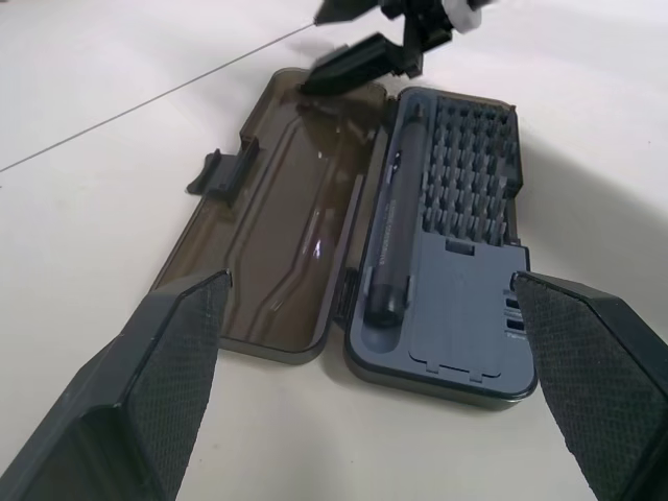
Operator: In this picture, how far from the camera is the spot at pixel <399, 479>?
Robot: It's about 15.1 cm away.
Operator: Could you estimate how much farther the dark screwdriver handle at <391, 223> is from the camera than the spot at pixel <423, 346>?
Robot: Around 3.5 cm, I think.
Operator: Give the depth of the spot at pixel <329, 295> relative to the camera.
Robot: It's about 18.7 cm away.
